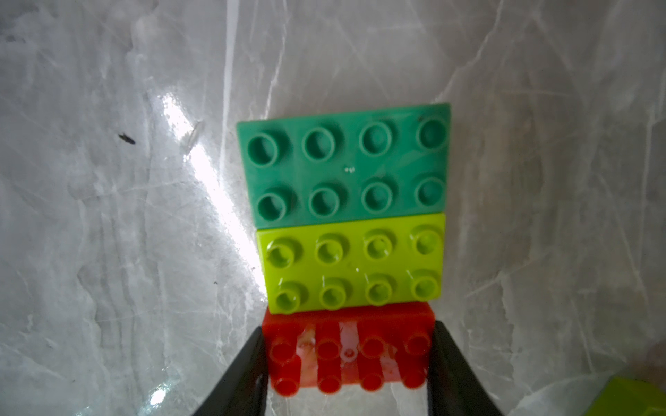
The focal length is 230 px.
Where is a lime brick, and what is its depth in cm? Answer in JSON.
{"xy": [353, 260], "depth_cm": 7.7}
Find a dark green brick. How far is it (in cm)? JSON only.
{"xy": [343, 164], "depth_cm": 6.9}
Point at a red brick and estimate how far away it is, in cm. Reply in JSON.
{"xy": [348, 360], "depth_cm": 8.6}
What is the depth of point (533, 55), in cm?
10.0
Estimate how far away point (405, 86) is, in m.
0.101
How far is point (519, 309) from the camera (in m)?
0.137
